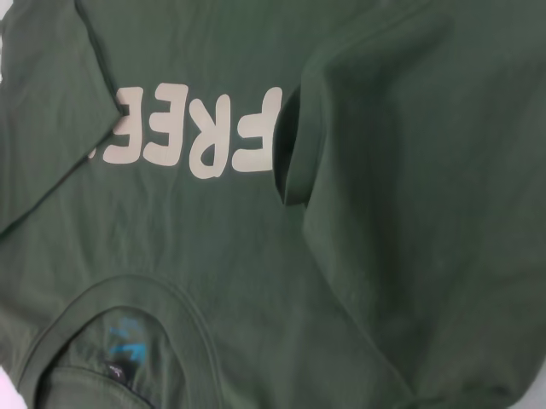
1. Do you think the point at (92, 300) or the point at (345, 25) is closer to the camera? Return JSON.
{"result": "point at (345, 25)"}
2. Depth reading at the point at (472, 386)? (Unit: millimeters) Return JSON.
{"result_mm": 202}
3. Give the 3D distance separating the point at (345, 25) and the point at (92, 300). (Unit: millimeters) Return JSON.
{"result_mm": 240}
4. What is the Euclidean distance between the point at (224, 51) and the point at (282, 256)? (Unit: millimeters) Return JSON.
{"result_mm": 140}
5. What's the distance from my viewpoint to the point at (224, 51)? (Unit: millimeters) Return JSON.
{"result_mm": 326}
6. please estimate depth for the point at (319, 269)
(Unit: millimeters) Return JSON.
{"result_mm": 259}
7. Identify the one closer to the camera: the point at (15, 25) or the point at (282, 256). Return JSON.
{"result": "point at (282, 256)"}
